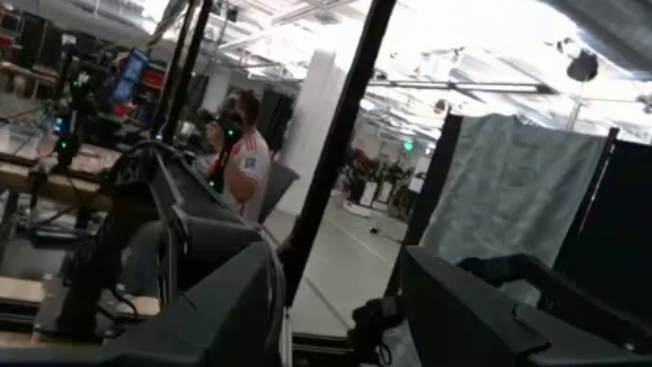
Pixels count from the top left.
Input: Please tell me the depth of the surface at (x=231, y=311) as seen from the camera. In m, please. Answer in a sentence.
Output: The estimated depth of the surface at (x=231, y=311) from the camera is 0.067 m.
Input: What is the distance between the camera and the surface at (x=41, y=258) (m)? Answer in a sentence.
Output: The camera sees the surface at (x=41, y=258) at a depth of 2.290 m.
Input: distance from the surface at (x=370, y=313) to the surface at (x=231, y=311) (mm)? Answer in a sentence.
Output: A straight line from the surface at (x=370, y=313) to the surface at (x=231, y=311) would be 932 mm long.
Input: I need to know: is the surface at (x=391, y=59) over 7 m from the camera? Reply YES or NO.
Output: NO
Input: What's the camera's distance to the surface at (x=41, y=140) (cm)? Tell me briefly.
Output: The surface at (x=41, y=140) is at a depth of 187.1 cm.
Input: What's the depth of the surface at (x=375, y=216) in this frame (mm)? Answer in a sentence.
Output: Seen from the camera, the surface at (x=375, y=216) lies at a depth of 5054 mm.
